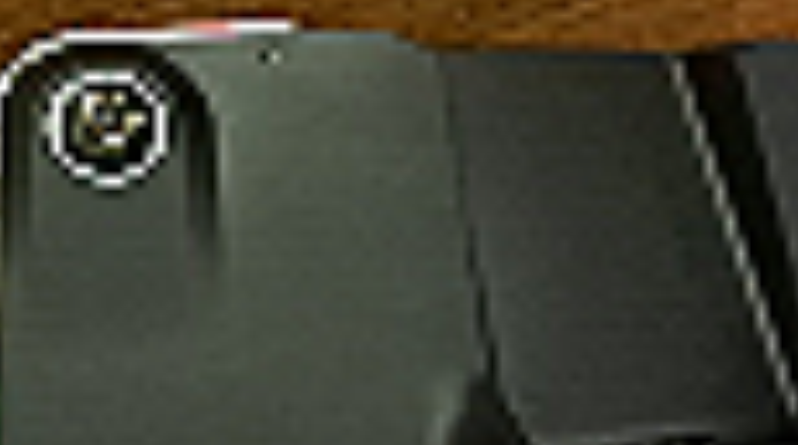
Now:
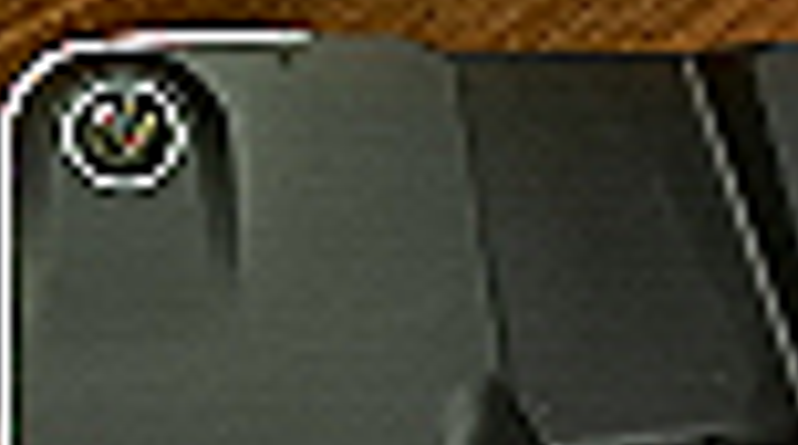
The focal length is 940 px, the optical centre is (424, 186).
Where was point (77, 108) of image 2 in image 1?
moved
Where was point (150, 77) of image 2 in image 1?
moved
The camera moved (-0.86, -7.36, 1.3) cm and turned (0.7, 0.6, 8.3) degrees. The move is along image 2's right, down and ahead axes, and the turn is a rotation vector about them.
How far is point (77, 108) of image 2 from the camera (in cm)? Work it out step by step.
Match in image 1: it moved, so can't triangulate
Depth ≈ 43.5 cm
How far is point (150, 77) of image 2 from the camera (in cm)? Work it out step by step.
Match in image 1: it moved, so can't triangulate
Depth ≈ 44.8 cm
